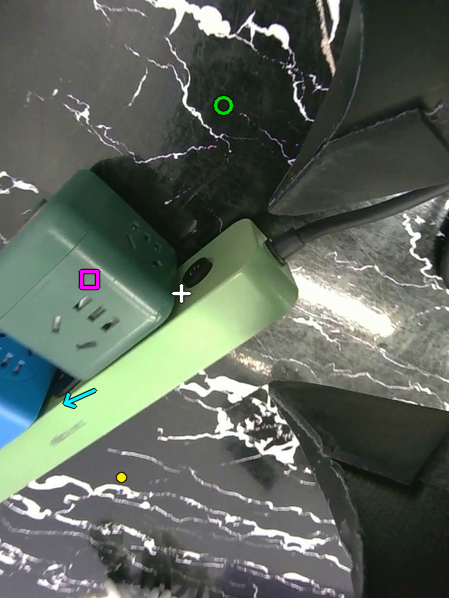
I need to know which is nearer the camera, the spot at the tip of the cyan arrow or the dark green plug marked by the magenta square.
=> dark green plug marked by the magenta square
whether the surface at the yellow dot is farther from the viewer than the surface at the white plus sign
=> Yes.
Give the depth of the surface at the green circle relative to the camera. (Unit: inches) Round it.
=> 6
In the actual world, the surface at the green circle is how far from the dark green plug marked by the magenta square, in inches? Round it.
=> 4
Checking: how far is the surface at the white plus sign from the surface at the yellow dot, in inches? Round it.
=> 7
